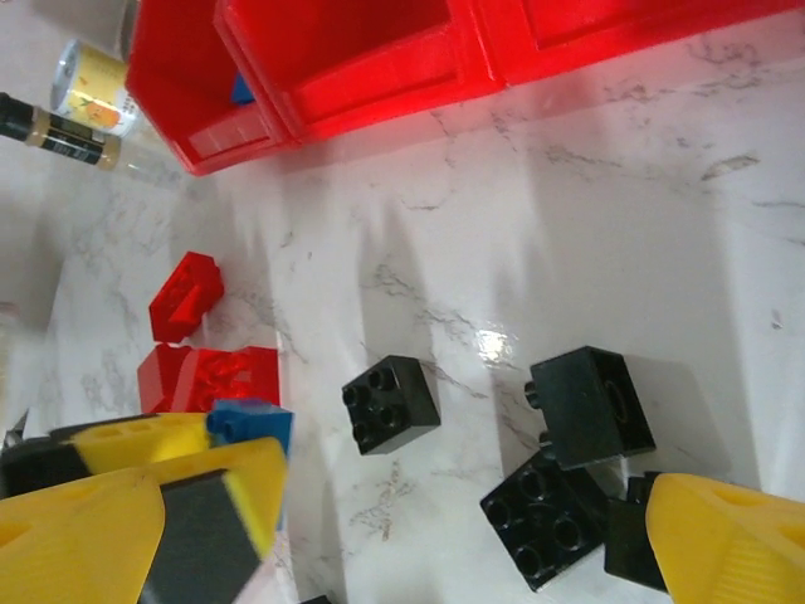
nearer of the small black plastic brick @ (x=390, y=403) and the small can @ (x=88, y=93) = small black plastic brick
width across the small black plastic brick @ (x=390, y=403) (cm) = 4
